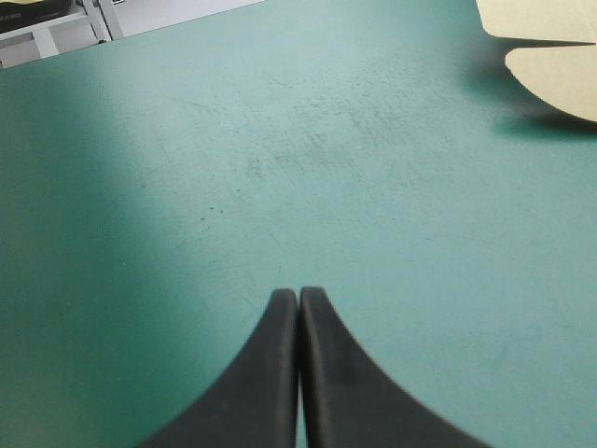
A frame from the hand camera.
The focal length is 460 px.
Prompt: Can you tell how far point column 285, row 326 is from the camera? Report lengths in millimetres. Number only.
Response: 95

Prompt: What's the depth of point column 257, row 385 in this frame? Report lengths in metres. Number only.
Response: 0.075

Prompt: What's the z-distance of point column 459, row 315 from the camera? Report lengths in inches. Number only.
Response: 11.8

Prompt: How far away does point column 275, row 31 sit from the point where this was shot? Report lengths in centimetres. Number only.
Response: 65.8

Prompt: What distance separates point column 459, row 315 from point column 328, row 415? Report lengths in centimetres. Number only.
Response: 25.9

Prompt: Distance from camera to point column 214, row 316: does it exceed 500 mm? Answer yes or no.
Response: no

